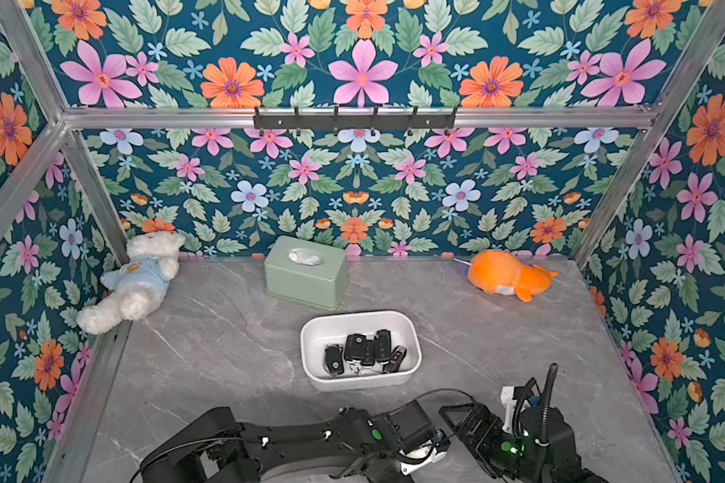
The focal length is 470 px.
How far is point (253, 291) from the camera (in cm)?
115.6
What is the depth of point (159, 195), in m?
1.107
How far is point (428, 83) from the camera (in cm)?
91.2
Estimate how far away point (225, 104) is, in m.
0.941
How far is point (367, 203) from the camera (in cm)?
113.6
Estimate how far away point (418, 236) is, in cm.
121.8
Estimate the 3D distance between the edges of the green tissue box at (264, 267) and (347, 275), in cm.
19.4
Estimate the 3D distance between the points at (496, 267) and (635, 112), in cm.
40.3
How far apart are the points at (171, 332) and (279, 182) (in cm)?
42.5
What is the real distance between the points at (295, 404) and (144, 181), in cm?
61.3
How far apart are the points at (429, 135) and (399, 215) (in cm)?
22.0
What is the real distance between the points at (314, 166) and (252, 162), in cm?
13.7
